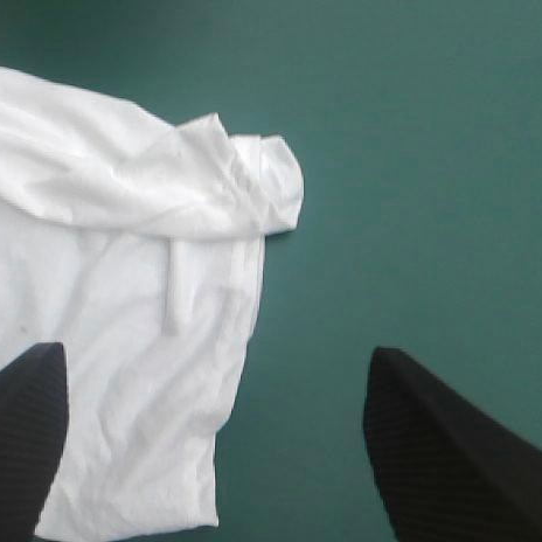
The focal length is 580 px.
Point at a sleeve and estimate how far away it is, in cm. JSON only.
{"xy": [78, 157], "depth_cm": 40.3}
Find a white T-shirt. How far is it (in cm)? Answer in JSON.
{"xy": [21, 209], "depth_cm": 39.1}
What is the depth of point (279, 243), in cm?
39.6
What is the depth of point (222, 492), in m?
0.356
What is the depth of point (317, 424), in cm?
36.7
